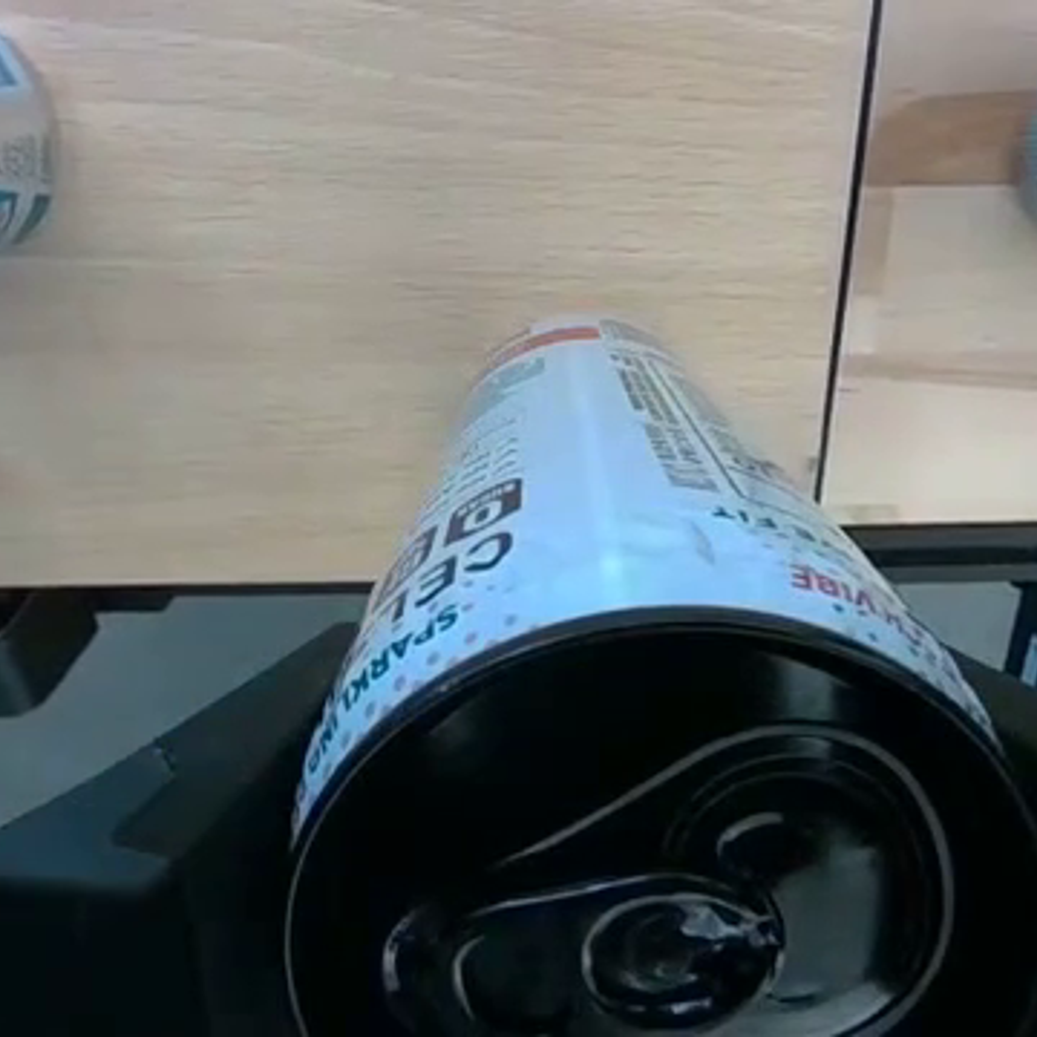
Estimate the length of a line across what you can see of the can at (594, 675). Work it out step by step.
Physical size: about 4.9 cm
Edge pixels: (342, 678), (958, 673)
Apparent size = sqrt((958 - 342)^2 + (678 - 673)^2) = 616 px
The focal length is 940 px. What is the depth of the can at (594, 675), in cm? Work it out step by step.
Distance from the camera = focal length * physical size / apparent size = 940 * 4.9 / 616 = 7.5 cm
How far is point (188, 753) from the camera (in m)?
0.073
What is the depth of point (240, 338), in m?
0.211
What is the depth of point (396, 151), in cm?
19.3
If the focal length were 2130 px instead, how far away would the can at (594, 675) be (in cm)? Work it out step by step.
Distance from the camera = focal length * physical size / apparent size = 2130 * 4.9 / 616 = 16.9 cm
